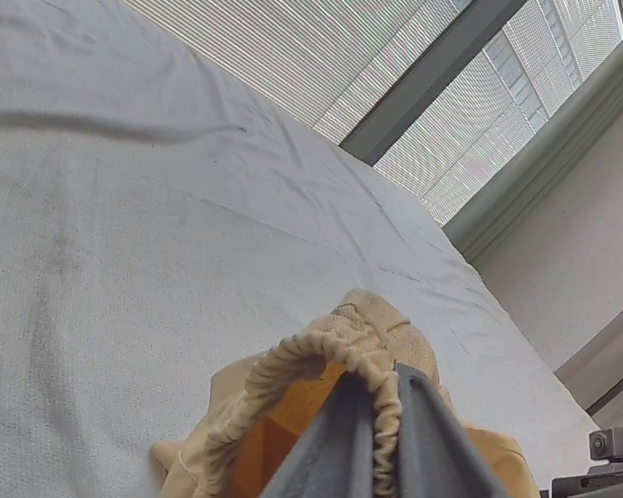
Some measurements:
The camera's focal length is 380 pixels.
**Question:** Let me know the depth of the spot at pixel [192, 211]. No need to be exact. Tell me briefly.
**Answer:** Approximately 43 centimetres.

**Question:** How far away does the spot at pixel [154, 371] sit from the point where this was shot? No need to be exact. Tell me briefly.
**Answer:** The depth is 27 centimetres.

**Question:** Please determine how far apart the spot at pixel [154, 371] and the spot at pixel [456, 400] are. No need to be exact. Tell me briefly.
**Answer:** About 43 centimetres apart.

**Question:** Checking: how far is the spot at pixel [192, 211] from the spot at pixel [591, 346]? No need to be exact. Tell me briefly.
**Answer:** Roughly 210 centimetres.

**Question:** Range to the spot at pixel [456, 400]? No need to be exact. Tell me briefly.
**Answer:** Somewhere near 52 centimetres.

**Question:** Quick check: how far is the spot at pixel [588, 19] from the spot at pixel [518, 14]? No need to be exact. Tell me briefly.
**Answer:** They're about 53 centimetres apart.

